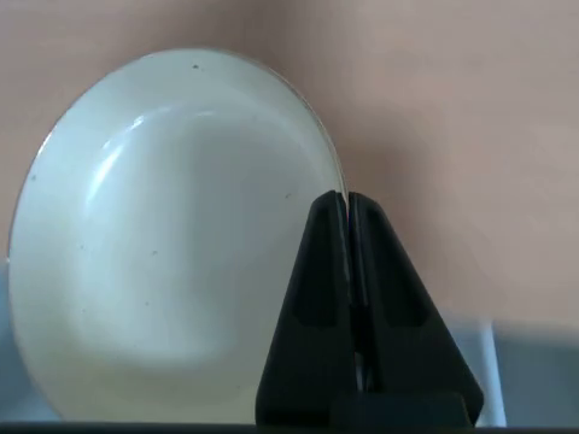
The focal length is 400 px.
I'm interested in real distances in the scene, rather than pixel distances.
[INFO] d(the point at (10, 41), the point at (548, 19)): 35.5 cm.
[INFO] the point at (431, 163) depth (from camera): 20.3 cm.
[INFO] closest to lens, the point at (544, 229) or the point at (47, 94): The point at (544, 229).
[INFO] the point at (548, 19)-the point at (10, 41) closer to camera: The point at (548, 19).
